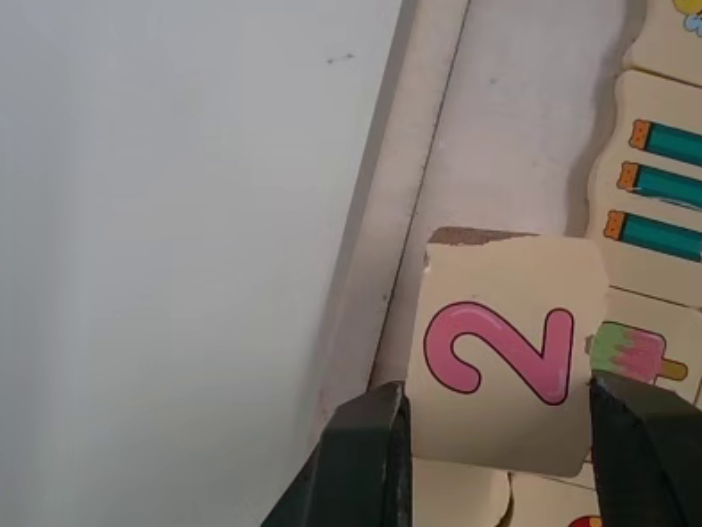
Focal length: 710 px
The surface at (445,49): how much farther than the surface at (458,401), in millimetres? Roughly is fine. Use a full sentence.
The surface at (445,49) is farther from the camera than the surface at (458,401) by 24 mm.
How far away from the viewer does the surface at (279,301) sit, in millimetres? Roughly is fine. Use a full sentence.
The estimated depth of the surface at (279,301) from the camera is 126 mm.
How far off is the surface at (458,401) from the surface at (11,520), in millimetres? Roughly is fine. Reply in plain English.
Straight-line distance, the surface at (11,520) to the surface at (458,401): 90 mm.
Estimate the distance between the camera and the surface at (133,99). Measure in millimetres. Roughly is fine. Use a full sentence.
The surface at (133,99) appears at a camera distance of 127 mm.
